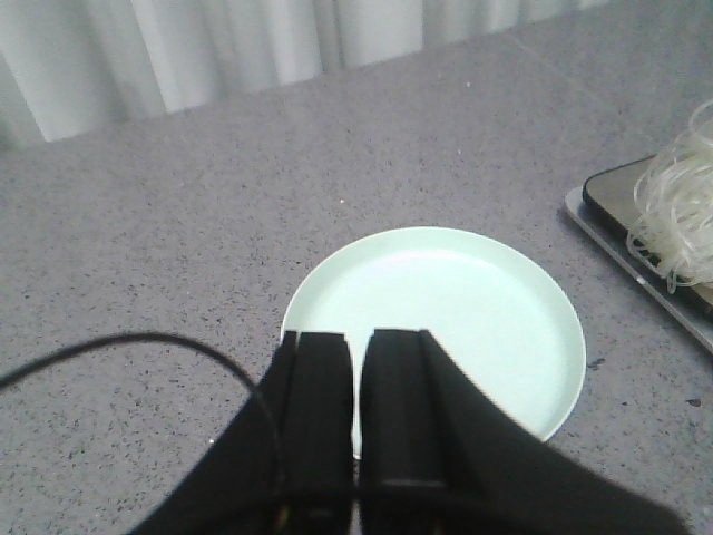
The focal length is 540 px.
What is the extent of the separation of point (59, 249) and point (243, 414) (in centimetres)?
43.0

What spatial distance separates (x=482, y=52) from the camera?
641 mm

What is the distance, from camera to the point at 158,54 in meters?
0.554

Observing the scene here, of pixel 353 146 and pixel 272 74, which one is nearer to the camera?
pixel 353 146

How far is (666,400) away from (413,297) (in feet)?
0.523

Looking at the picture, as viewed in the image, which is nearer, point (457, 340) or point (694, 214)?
point (694, 214)

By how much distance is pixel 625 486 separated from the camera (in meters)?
0.279

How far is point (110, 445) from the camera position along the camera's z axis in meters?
0.319

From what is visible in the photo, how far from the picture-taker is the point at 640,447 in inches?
11.55

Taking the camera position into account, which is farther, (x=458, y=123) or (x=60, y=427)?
(x=458, y=123)

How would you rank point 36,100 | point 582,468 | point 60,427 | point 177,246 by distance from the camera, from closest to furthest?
point 582,468, point 60,427, point 177,246, point 36,100

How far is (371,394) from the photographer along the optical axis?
3.78 inches

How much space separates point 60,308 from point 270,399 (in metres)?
0.372

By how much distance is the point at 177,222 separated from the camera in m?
0.462

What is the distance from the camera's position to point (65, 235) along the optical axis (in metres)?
0.460

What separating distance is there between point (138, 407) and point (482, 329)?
0.219m

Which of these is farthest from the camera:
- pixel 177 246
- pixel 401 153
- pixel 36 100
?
pixel 36 100

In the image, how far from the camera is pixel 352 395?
96 millimetres

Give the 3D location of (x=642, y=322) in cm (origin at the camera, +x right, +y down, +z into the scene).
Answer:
(18.1, 5.1, 35.1)

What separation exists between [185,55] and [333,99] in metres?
0.159

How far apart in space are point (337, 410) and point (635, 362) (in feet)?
0.981

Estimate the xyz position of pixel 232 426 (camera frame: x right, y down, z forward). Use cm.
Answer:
(-1.8, 2.7, 8.0)

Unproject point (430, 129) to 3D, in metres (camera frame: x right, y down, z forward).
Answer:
(0.072, -0.110, 0.535)
